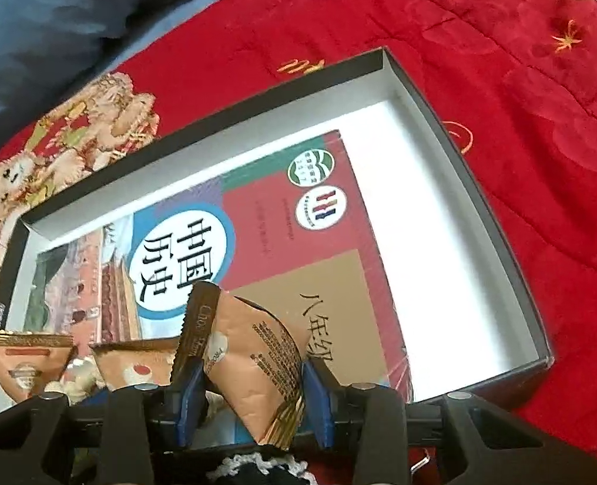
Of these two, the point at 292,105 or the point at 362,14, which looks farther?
the point at 362,14

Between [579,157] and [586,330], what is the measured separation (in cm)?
10.0

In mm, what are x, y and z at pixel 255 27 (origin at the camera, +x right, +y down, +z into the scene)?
(-41, -233, 433)

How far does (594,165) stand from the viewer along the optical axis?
198 mm

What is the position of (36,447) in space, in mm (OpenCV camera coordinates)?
(-44, 35, 59)

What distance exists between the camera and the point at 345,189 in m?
0.25

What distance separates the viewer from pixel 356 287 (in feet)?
0.69

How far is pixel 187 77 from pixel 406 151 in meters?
0.28

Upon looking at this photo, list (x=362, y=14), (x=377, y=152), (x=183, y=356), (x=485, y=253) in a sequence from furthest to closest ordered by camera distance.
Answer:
1. (x=362, y=14)
2. (x=377, y=152)
3. (x=485, y=253)
4. (x=183, y=356)

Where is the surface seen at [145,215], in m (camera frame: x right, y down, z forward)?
(-0.109, -0.020, 0.300)

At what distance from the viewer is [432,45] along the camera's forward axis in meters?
0.31

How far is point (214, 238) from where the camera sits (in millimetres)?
264

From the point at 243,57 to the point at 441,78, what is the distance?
210 mm

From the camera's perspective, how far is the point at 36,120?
0.52 m

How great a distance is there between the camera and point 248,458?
0.15 m

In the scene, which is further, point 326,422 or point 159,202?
point 159,202

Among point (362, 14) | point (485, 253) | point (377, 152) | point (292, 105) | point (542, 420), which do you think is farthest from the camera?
point (362, 14)

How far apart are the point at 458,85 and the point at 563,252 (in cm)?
14.3

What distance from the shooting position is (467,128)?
253 mm

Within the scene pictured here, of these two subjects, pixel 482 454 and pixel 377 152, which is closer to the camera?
pixel 482 454

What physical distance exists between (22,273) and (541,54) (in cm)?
43.8

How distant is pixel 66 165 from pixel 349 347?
37.3 centimetres

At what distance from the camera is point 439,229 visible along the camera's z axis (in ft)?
0.70
